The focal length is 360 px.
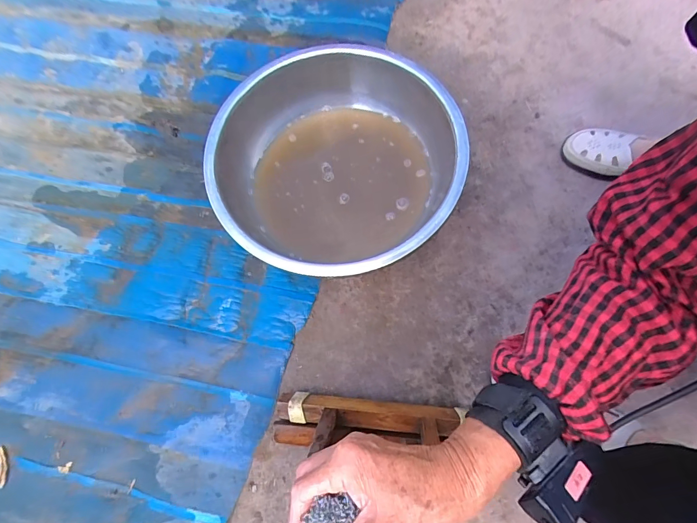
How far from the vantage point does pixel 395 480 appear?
23.7 centimetres

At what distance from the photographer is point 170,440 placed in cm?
53.8

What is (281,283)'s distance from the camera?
61.0 cm

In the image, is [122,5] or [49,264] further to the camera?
[122,5]

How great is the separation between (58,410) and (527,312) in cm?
74.2

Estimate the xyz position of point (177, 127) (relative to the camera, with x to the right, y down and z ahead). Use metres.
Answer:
(-0.334, -0.261, 0.703)

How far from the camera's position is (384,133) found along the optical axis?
2.142ft

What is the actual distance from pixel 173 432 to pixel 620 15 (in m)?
1.133

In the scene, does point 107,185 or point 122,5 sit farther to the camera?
point 122,5

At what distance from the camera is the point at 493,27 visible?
761 millimetres

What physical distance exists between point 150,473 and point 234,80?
2.329ft

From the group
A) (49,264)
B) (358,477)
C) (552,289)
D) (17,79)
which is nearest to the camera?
(358,477)

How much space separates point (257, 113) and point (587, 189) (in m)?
0.590

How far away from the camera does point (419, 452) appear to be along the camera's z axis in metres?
0.259

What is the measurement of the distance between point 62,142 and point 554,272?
92.4 centimetres

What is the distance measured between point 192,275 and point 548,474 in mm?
565

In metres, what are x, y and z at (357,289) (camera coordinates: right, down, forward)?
(0.014, 0.046, 0.597)

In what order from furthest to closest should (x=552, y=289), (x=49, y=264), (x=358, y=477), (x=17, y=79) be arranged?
(x=17, y=79), (x=49, y=264), (x=552, y=289), (x=358, y=477)

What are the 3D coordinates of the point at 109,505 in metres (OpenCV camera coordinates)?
(-0.345, 0.352, 0.516)

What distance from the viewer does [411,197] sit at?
609 mm

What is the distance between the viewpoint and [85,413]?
552 mm

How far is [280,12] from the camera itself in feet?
2.547

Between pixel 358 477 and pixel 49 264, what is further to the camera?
pixel 49 264
